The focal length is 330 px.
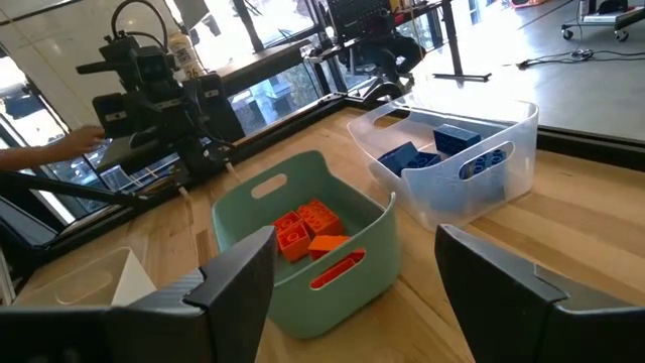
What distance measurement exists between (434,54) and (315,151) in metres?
4.25

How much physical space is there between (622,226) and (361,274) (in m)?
0.21

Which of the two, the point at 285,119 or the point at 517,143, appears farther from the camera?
the point at 285,119

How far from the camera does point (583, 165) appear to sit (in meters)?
0.33

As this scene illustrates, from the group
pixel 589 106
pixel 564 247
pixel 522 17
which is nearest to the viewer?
pixel 564 247

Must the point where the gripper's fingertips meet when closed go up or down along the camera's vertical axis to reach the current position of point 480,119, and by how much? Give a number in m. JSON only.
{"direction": "up", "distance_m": 0.103}

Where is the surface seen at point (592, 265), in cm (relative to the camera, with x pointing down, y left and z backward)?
(6.2, -19.7, -24.2)

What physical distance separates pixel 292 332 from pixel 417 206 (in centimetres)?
15.8

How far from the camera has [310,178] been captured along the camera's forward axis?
0.42 meters

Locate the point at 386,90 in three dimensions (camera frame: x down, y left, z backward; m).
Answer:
(-0.195, -0.123, -0.690)

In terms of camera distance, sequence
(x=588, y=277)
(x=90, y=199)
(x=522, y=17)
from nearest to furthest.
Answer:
(x=588, y=277) < (x=90, y=199) < (x=522, y=17)

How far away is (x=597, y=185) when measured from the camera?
0.31 meters

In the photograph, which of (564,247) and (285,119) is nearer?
(564,247)

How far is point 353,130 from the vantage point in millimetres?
441

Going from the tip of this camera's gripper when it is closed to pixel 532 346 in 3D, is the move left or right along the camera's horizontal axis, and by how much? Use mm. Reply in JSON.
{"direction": "right", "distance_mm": 29}

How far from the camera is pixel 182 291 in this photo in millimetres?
64

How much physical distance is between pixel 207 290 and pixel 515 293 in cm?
6.2

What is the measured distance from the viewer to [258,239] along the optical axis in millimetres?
94

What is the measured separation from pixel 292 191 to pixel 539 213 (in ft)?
0.89

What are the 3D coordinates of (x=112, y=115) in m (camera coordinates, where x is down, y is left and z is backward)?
(-0.099, 0.316, -0.475)

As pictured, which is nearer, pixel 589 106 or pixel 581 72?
pixel 589 106

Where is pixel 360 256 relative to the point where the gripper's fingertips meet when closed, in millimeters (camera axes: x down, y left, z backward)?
(41, -15, -154)

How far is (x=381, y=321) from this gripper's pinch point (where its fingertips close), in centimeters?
18.4

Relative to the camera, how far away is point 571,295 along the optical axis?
0.06m

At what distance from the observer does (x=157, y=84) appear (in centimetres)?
53.6

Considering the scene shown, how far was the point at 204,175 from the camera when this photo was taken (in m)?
0.70

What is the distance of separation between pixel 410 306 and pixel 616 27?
3.88 meters
